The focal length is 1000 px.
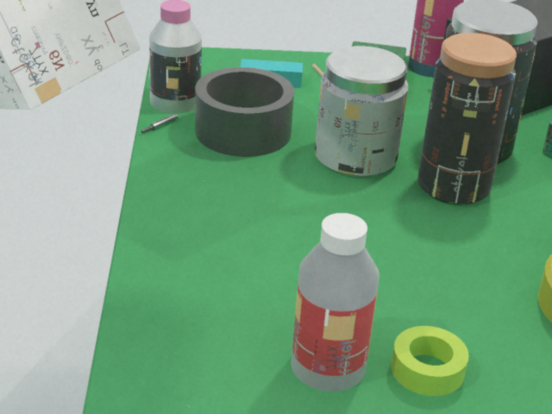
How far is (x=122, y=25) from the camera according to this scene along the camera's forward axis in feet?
2.309

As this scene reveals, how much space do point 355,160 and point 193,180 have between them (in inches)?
5.98

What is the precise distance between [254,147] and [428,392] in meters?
0.341

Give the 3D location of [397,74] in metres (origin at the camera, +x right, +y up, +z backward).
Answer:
(0.109, 0.119, -0.907)

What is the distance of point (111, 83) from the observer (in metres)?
2.443

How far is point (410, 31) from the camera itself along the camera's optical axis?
2797 mm

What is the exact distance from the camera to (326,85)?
921 mm

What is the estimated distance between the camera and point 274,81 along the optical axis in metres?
1.007

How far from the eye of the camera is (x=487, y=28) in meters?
0.902

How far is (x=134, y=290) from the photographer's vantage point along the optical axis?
79.5cm

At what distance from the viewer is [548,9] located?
1.092 metres

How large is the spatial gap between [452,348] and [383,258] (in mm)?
137

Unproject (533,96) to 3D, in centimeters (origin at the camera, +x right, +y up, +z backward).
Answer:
(27.3, 11.7, -106.7)

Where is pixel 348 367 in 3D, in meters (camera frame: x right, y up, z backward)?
(0.051, -0.113, -0.705)

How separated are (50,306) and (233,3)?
1405mm

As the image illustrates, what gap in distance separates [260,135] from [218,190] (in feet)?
0.251

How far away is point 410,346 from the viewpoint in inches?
28.95
